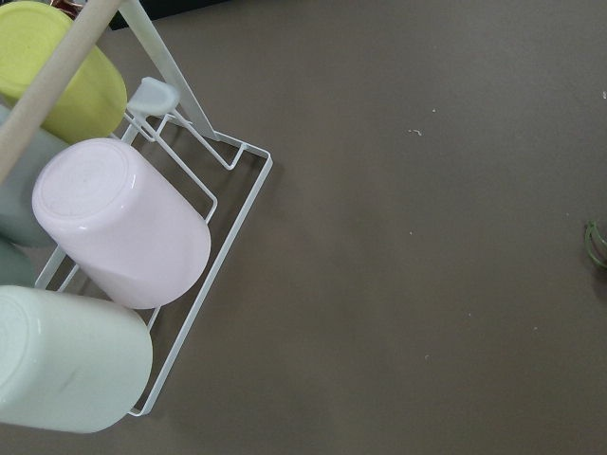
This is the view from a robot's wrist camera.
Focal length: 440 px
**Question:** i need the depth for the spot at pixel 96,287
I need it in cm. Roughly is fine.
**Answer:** About 36 cm.

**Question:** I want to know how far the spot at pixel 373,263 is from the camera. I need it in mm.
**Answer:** About 353 mm.

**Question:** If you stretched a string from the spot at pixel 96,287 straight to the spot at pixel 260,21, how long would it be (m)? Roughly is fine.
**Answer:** About 0.29 m.

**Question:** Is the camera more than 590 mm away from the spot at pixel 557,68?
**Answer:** No.

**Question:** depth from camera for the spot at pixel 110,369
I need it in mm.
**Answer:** About 227 mm.

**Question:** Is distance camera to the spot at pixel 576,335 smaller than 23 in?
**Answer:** Yes.

